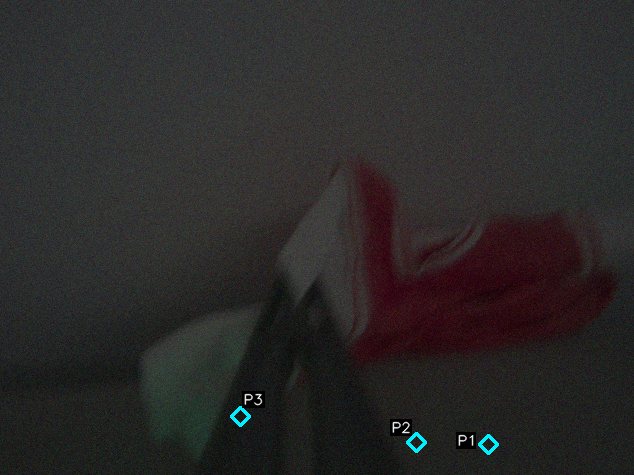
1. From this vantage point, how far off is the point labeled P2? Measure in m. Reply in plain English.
Around 0.176m.
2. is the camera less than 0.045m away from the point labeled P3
No
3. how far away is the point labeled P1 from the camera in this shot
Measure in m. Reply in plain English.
It's roughly 0.178m from the lens.
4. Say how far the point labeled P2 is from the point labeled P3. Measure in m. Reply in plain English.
About 0.155m apart.
